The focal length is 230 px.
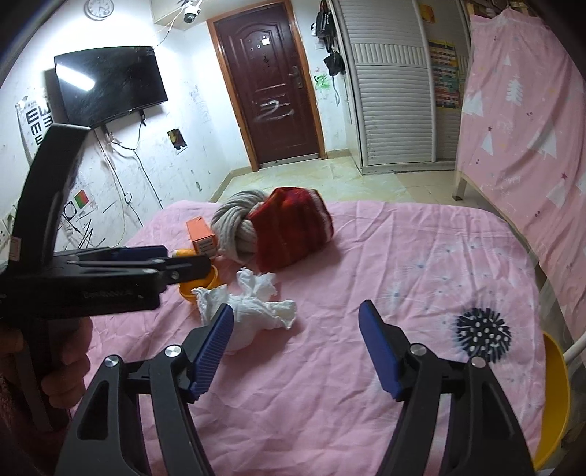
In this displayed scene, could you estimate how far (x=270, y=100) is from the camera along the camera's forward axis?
206.9 centimetres

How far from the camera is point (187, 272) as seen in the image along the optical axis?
0.139 meters

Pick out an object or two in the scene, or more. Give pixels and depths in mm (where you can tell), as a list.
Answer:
- crumpled white tissue [252, 307]: 153 mm
- eye chart [34, 121]
- yellow bin [556, 395]
- pink desk [421, 263]: 180 mm

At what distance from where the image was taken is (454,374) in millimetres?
61

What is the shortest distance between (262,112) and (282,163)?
67.4cm

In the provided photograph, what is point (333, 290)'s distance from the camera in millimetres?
182

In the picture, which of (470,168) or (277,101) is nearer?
(470,168)

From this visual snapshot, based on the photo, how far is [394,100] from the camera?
57.48 inches

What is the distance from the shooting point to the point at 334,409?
0.362 ft

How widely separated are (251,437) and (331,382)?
6.4cm

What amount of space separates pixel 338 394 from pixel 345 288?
8.7 centimetres

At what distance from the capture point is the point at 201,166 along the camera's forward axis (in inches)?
77.43

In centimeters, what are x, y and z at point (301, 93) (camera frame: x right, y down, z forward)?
(7.9, -168.8, 200.1)

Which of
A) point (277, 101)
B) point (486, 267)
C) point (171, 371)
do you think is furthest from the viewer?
point (277, 101)

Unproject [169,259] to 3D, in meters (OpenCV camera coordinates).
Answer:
(-0.082, 0.006, 0.132)

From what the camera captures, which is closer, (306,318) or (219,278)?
(306,318)

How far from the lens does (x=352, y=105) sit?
1589 mm

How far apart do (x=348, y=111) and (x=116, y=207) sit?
1991 millimetres
